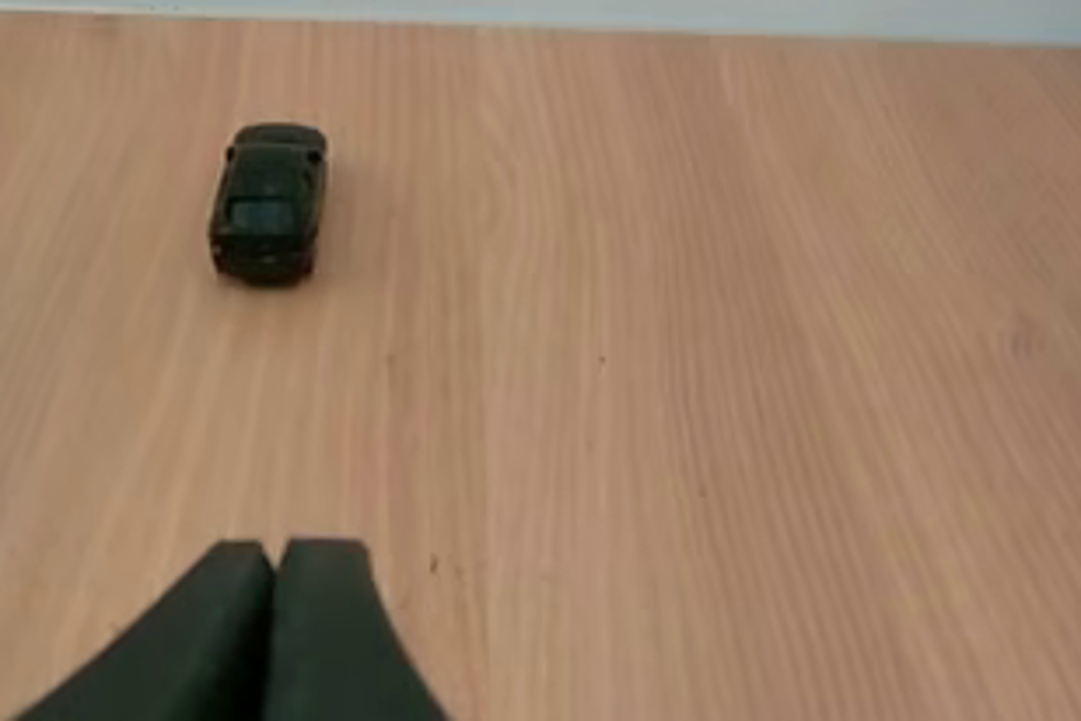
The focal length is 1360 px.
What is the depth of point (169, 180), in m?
0.40
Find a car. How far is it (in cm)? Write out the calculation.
Position in the image: (264, 197)
Edge pixels: (213, 197), (321, 211)
Apparent size = √((321 - 213)² + (211 - 197)²) = 109 px
Physical size ≈ 2.9 cm
Depth = focal length · physical size / apparent size = 1360 · 2.9 / 109 = 36.2 cm
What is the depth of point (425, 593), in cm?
27.7
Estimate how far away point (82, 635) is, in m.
0.27
